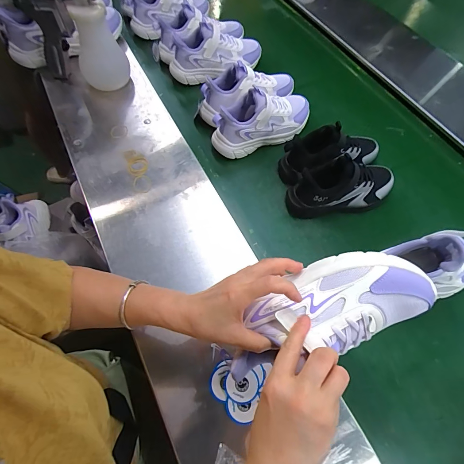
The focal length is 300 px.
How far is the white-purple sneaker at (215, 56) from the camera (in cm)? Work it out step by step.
Opposite edges: (169, 71), (259, 44)
Real size across the line of sight ≈ 24.7 cm
Apparent size = √((259 - 169)² + (71 - 44)²) = 94 px
Depth = focal length · real size / apparent size = 300 · 24.7 / 94 = 78.8 cm
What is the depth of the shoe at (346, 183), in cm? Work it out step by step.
Opposite edges: (285, 194), (394, 177)
Real size across the line of sight ≈ 21.2 cm
Apparent size = √((394 - 285)² + (194 - 177)²) = 110 px
Depth = focal length · real size / apparent size = 300 · 21.2 / 110 = 57.8 cm
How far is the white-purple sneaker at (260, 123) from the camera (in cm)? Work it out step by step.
Opposite edges: (211, 138), (309, 103)
Real size across the line of sight ≈ 23.1 cm
Apparent size = √((309 - 211)² + (138 - 103)²) = 104 px
Depth = focal length · real size / apparent size = 300 · 23.1 / 104 = 66.6 cm
